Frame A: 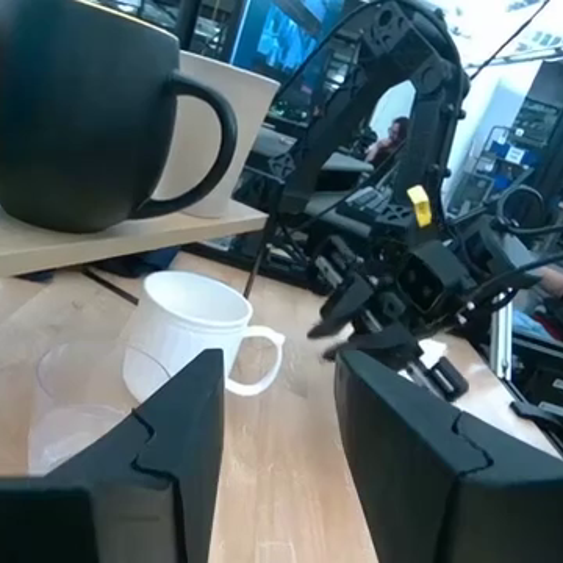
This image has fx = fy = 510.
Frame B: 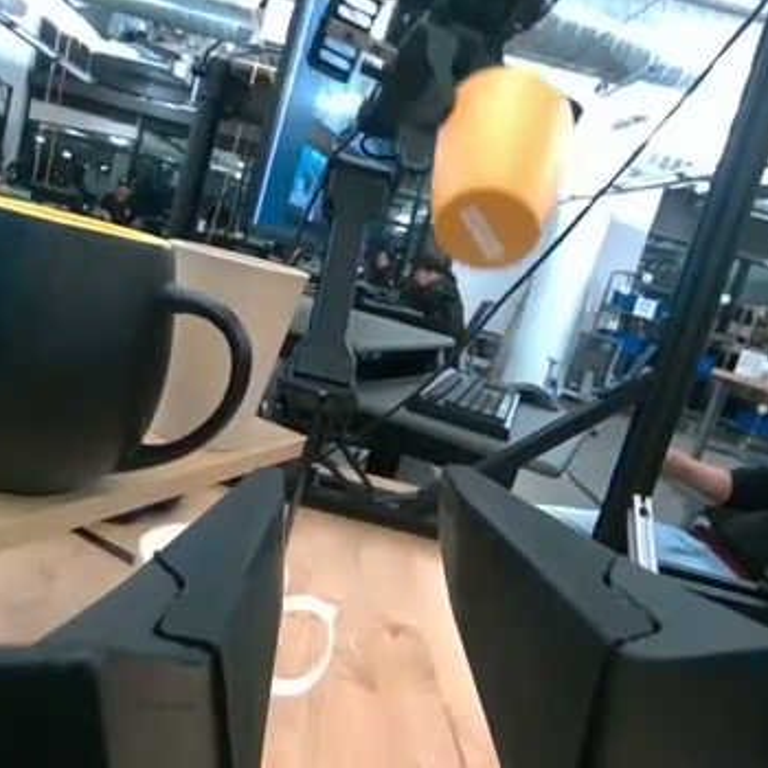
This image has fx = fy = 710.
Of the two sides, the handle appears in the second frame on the left.
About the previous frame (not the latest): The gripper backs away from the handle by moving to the right.
